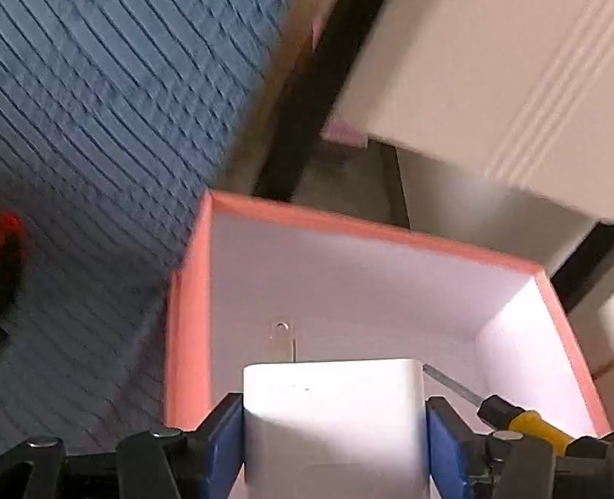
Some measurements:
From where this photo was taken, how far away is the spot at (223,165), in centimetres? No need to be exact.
37 cm
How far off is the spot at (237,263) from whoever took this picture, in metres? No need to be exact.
0.42 m
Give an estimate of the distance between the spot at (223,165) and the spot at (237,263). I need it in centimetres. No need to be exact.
8 cm
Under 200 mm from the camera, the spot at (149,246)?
No
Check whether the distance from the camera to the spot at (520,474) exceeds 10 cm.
No
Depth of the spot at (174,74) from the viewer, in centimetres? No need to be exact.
33 cm
